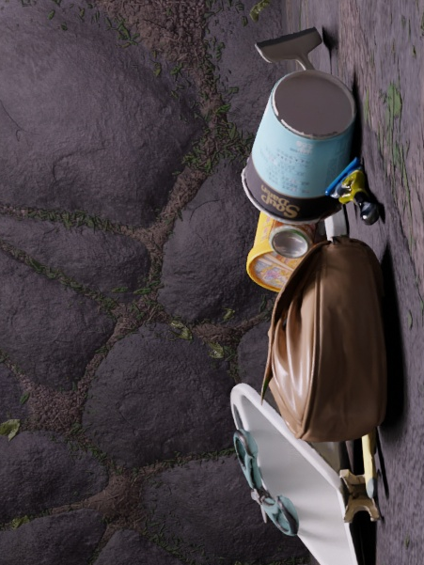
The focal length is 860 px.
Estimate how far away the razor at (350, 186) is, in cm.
70.8
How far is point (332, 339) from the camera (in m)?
0.65
